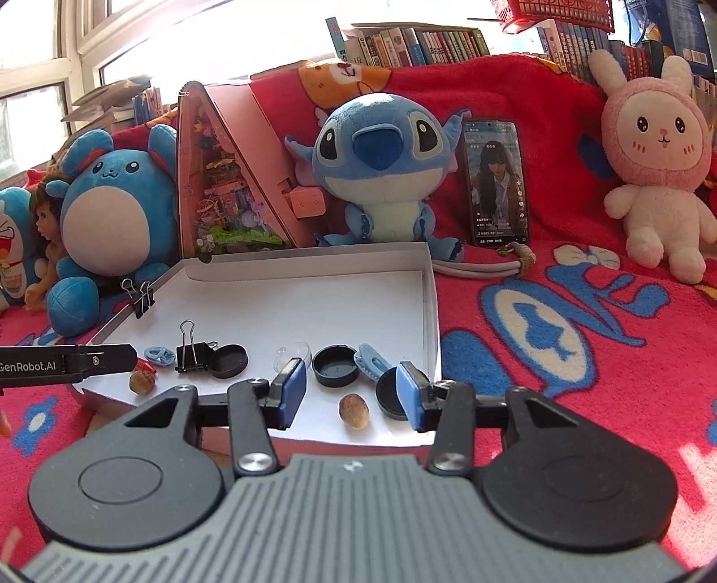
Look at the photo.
Question: How much farther into the scene does the point at (578, 91) lie than the point at (276, 414)? Give it in m. Round it. Just the number.
Answer: 0.23

Question: Estimate how far from the lens the point at (400, 431) is. Give it in m. Round it. Just the number.
Answer: 0.19

Question: Looking at this photo, what's the depth of the point at (606, 235)? Give it in m. Round it. Just the number.
Answer: 0.33

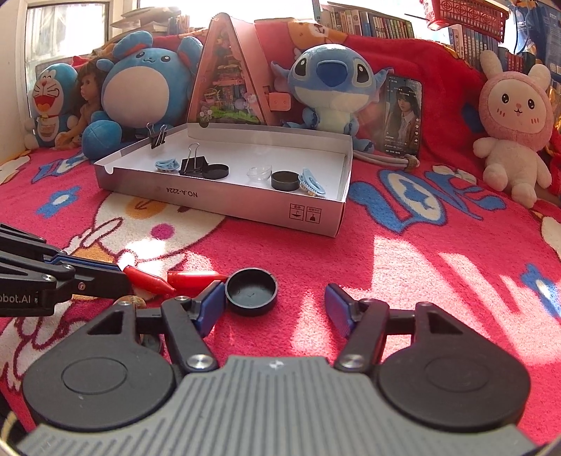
Question: How much farther into the scene does the point at (317, 149) lie than the point at (452, 192)? Give it in m. Round it. Just the number.
Answer: 0.10

Question: Estimate how far from the lens the point at (413, 186) is. Give it in m. Round it. Just the number.
Answer: 0.31

Question: Looking at this photo, what's the depth of the point at (290, 12)? Give it in m. Round it. Just the number.
Answer: 0.57

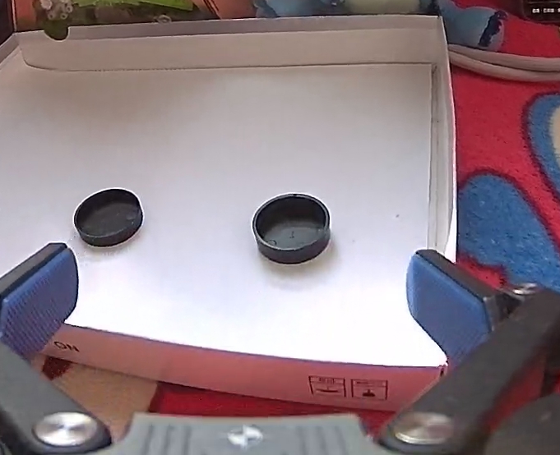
Question: How much farther into the scene does the point at (400, 40) lie than the point at (466, 401)? Give it in m. Round it. Just the number.
Answer: 0.28

Question: Estimate how far from the lens the point at (298, 402) is. Give it in m. Round it. Just the number.
Answer: 0.22

Question: Looking at this photo, what's the depth of the point at (125, 377)? Give it in m. Round it. Just the number.
Answer: 0.24

